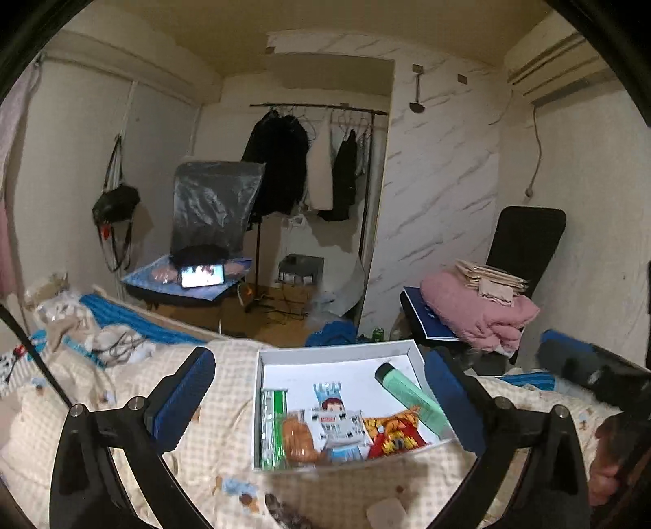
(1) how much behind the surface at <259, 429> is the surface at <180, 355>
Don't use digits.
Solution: eleven centimetres
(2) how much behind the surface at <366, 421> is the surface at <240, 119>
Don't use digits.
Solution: one hundred thirty centimetres
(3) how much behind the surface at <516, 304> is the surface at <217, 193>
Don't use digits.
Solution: forty-five centimetres
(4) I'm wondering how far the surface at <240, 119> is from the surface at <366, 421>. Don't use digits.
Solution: two hundred five centimetres
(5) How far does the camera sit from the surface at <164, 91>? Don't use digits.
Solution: one hundred twelve centimetres
